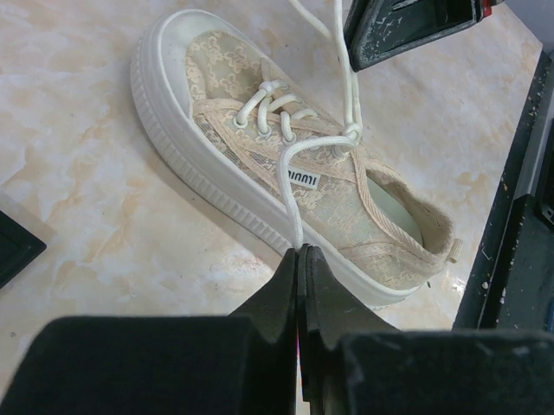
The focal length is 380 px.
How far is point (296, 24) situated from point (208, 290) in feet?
0.85

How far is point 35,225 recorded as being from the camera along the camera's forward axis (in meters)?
0.21

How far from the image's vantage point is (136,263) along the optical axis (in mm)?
226

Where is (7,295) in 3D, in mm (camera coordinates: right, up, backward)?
(-136, -44, -198)

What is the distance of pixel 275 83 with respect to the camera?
24.3cm

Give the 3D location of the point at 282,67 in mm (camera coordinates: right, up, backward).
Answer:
(5, 121, -325)

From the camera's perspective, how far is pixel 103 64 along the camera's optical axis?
0.26 metres

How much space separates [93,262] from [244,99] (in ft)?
0.45

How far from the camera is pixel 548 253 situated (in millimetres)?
382

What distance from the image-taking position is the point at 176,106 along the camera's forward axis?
221 mm

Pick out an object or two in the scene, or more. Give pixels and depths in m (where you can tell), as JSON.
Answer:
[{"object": "crossing", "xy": [351, 133], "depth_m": 0.219}, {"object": "white lace", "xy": [285, 185]}]

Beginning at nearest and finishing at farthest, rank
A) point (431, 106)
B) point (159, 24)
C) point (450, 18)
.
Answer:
1. point (450, 18)
2. point (159, 24)
3. point (431, 106)

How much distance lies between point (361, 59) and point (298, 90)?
0.224 ft

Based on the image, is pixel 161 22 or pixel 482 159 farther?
pixel 482 159

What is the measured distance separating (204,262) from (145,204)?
0.05 metres

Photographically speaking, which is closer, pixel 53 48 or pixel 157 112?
pixel 157 112

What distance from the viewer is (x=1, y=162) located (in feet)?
0.71

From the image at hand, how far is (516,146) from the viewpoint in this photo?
0.45m
